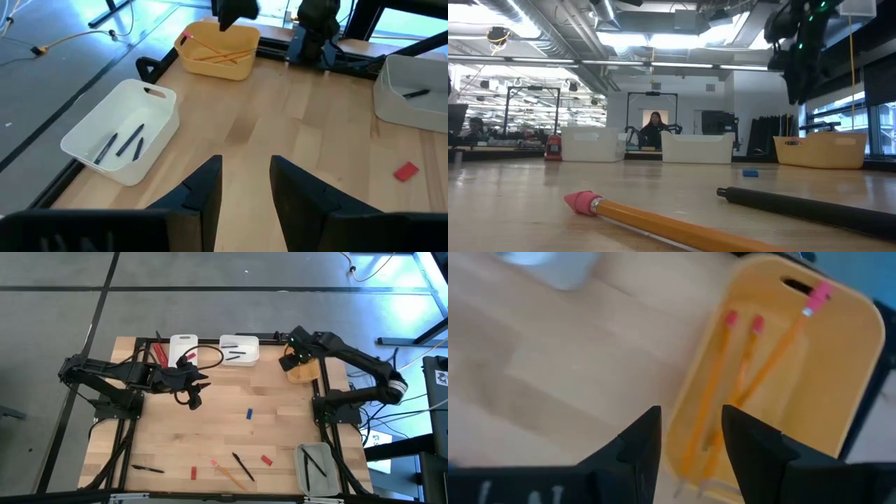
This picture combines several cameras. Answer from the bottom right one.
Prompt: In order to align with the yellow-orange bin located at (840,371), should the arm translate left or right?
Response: right

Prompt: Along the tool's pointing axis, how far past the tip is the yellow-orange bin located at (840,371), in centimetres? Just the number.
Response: 11.0

